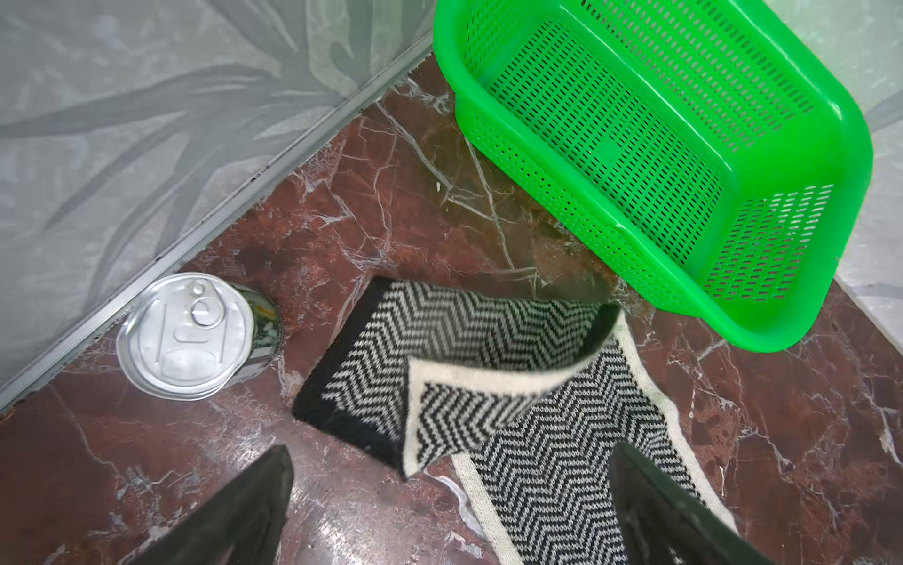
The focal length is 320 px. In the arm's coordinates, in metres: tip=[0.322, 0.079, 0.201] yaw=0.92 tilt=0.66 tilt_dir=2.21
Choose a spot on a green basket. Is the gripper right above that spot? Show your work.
Green basket: pixel (666, 118)
Going straight down, the gripper lands at: (405, 381)
Gap right in the picture ~ 0.295 m
Gap up in the picture ~ 0.265 m
Picture right, in the arm's axes = (cos(yaw), sin(yaw)) = (cos(0.92), sin(0.92)) = (0.606, 0.796)
Picture up, in the arm's axes = (-sin(yaw), cos(yaw)) = (-0.796, 0.606)
Move = gap right * picture right + gap up * picture up = 0.295 * (0.606, 0.796) + 0.265 * (-0.796, 0.606) = (-0.032, 0.395) m
New position = tip + move = (0.322, 0.079) + (-0.032, 0.395) = (0.290, 0.474) m
Length of the move = sqrt((-0.032)**2 + 0.395**2) = 0.396 m
Lined up (within 0.02 m)? 0.396 >= 0.02, so no
